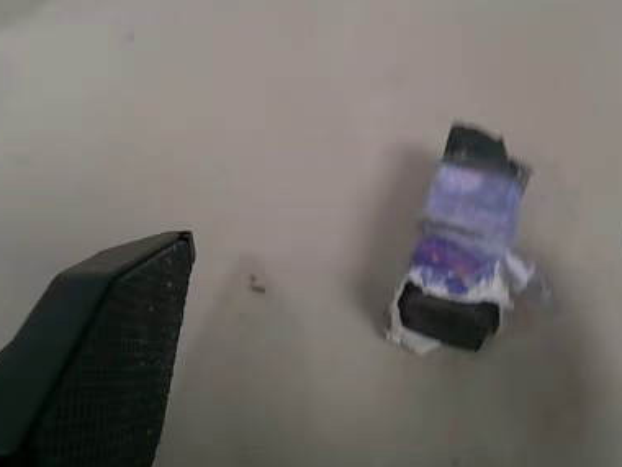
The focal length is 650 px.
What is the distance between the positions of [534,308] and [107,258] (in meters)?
0.084

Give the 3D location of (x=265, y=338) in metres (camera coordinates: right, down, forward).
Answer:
(-0.008, 0.020, 0.125)

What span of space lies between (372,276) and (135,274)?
0.212ft

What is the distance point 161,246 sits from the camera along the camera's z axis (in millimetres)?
93

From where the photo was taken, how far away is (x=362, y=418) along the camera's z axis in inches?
4.49

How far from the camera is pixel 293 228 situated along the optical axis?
0.143m

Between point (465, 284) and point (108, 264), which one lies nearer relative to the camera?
point (108, 264)

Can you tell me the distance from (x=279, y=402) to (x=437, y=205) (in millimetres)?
47

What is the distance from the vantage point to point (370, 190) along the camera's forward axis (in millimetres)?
150

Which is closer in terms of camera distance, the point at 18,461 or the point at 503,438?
the point at 18,461

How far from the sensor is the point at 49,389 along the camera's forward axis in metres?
0.062

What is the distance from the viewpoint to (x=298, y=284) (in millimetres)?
134

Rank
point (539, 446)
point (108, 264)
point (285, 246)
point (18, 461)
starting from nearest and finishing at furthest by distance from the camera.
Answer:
point (18, 461)
point (108, 264)
point (539, 446)
point (285, 246)

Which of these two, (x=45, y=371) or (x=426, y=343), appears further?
(x=426, y=343)

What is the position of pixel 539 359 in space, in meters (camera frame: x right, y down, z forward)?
(0.043, 0.024, 0.120)

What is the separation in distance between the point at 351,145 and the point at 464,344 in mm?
61

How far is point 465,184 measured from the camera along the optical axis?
125 millimetres

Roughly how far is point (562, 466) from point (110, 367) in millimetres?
77

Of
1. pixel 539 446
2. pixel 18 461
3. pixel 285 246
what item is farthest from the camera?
pixel 285 246

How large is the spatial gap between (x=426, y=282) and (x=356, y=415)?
2.6 cm

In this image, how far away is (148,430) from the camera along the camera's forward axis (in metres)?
0.083

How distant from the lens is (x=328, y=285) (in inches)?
5.26

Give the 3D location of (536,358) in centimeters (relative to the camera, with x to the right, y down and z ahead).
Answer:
(4.3, 2.4, 12.1)
